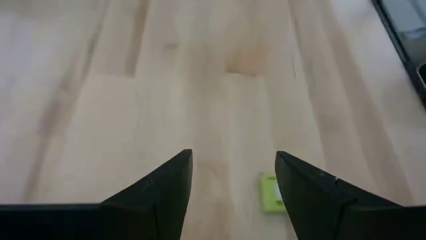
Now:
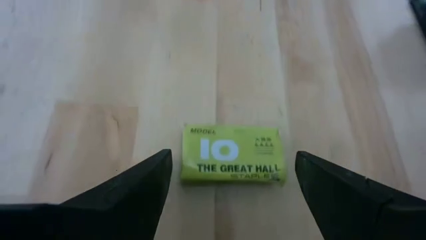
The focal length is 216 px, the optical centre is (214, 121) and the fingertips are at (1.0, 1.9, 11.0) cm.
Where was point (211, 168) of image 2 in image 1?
[283, 203]
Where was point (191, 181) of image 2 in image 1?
[269, 211]
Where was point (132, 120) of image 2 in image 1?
[225, 172]
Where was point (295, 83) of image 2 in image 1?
[326, 135]
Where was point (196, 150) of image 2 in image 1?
[274, 192]
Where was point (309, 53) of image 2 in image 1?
[333, 110]
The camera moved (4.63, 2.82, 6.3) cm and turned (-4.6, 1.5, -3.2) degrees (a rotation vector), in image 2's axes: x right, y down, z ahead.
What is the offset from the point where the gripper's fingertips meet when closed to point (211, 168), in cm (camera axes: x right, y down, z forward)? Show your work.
Same point in image 1: (283, 203)
Lens distortion: small
With the camera's turn undone = (283, 203) rotated by (4.6, -1.5, 3.2) degrees = (271, 187)
Parallax in x = 271 − 211 = 60 px
Pixels from centre = 271 − 214 = 57 px
Depth = (focal length × move right − pixels from centre × move ahead) ÷ parallax = (216 × 4.63 − 57 × 6.3) ÷ 60 = (1000.08 − 359.1) ÷ 60 = 640.98 ÷ 60 = 10.7 cm
Right of the camera = (x − centre x) × depth ÷ focal length = (211 − 214) × 10.7 ÷ 216 = -0.1 cm
Down from the camera = (y − centre y) × depth ÷ focal length = (168 − 121) × 10.7 ÷ 216 = 2.3 cm
From the fingertips = (right, down, depth) − fingertips = (-0.1, 2.3, 10.7) − (1.0, 1.9, 11.0) = (-1.1, 0.4, -0.3) cm
Between the fingers? yes
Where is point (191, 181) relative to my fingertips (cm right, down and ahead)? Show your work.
Same point in image 1: (269, 211)
Lens distortion: small
With the camera's turn undone = (269, 211) rotated by (4.6, -1.5, 3.2) degrees = (257, 193)
Parallax in x = 257 − 191 = 66 px
Pixels from centre = 257 − 214 = 43 px
Depth = (focal length × move right − pixels from centre × move ahead) ÷ parallax = (216 × 4.63 − 43 × 6.3) ÷ 66 = (1000.08 − 270.9) ÷ 66 = 729.18 ÷ 66 = 11.0 cm
Right of the camera = (x − centre x) × depth ÷ focal length = (191 − 214) × 11.0 ÷ 216 = -1.2 cm
Down from the camera = (y − centre y) × depth ÷ focal length = (181 − 121) × 11.0 ÷ 216 = 3.1 cm
From the fingertips = (right, down, depth) − fingertips = (-1.2, 3.1, 11.0) − (1.0, 1.9, 11.0) = (-2.2, 1.2, 0.0) cm
Between the fingers? maybe
